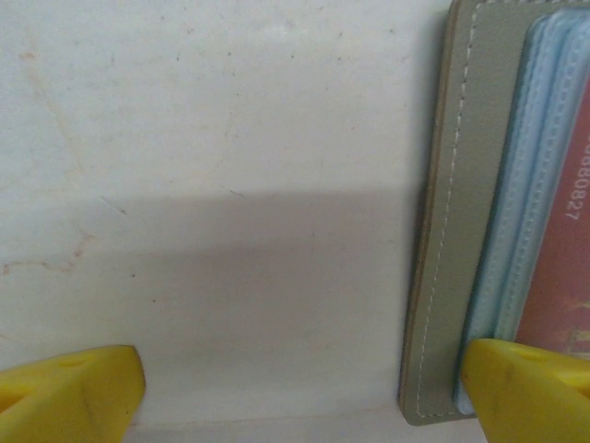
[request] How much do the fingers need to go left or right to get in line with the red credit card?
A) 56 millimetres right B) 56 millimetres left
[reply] A) 56 millimetres right
